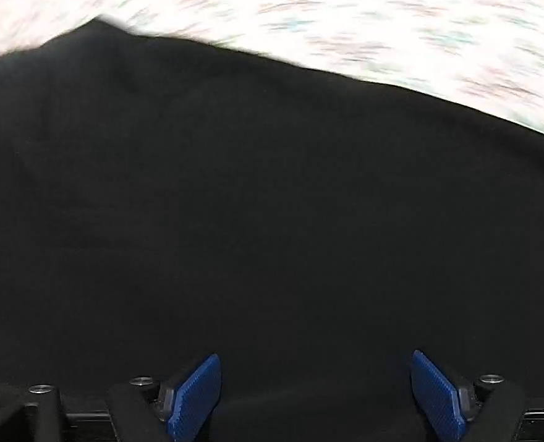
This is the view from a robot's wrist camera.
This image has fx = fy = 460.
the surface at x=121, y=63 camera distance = 0.28 metres
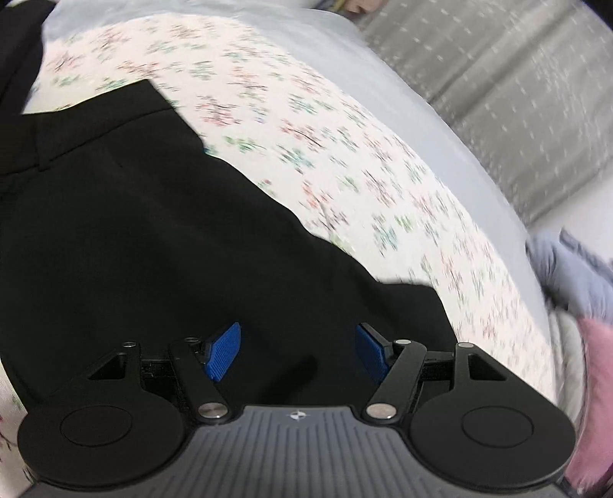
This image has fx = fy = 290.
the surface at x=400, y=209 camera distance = 0.35 metres
